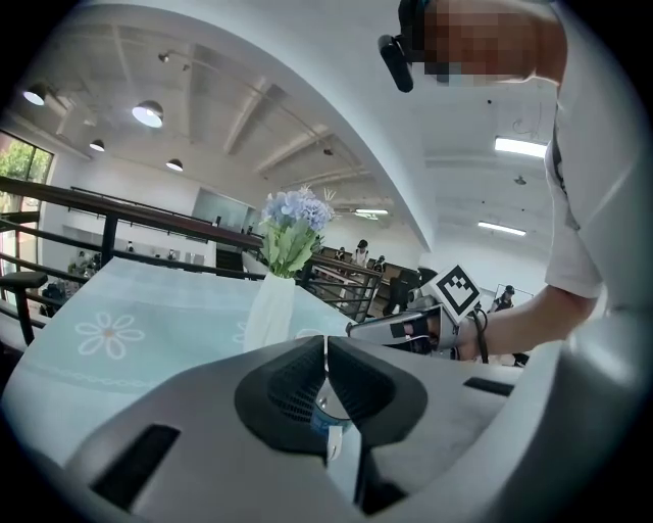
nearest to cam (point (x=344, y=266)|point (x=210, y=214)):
point (x=344, y=266)
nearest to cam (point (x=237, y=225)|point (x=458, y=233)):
point (x=458, y=233)
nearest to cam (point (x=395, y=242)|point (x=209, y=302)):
point (x=209, y=302)
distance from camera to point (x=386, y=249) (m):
5.1
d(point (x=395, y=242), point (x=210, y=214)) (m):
6.7
